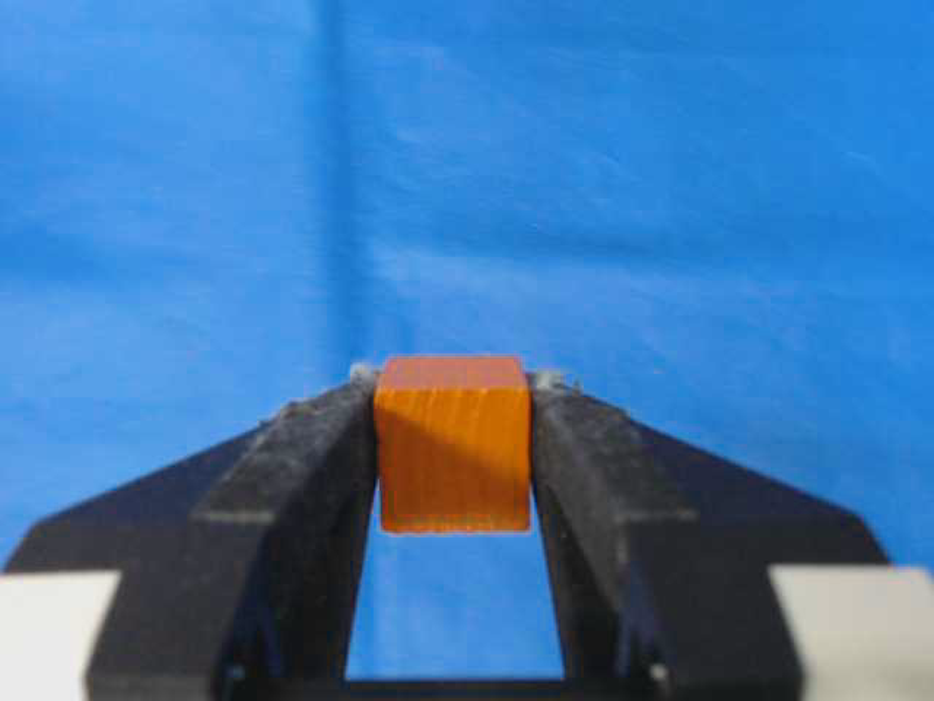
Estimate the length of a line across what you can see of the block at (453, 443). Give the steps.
Physical size ≈ 2.9 cm
Edge pixels: (453, 357), (453, 532)
Size in pixels = 532 − 357 = 175 px
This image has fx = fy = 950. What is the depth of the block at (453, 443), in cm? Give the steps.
Depth = focal length × physical size / size in pixels = 950 × 2.9 / 175 = 15.7 cm
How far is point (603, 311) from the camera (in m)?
0.349
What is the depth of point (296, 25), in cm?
33.0
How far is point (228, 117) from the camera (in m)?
0.337
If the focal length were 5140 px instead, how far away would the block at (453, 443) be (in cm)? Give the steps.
Depth = focal length × physical size / size in pixels = 5140 × 2.9 / 175 = 85.2 cm
